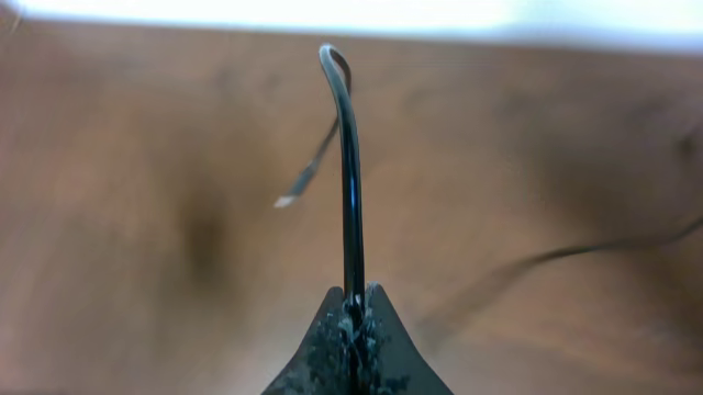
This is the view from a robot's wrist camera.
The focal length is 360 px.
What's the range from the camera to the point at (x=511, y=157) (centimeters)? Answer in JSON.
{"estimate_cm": 40}
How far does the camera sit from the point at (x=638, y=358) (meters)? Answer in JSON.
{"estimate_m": 0.31}
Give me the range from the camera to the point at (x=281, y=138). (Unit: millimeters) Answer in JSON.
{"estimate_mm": 476}
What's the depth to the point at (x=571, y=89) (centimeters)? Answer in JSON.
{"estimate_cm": 41}
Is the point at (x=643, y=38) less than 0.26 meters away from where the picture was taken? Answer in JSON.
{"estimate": false}
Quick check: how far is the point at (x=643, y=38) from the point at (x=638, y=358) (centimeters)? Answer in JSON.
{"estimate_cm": 33}
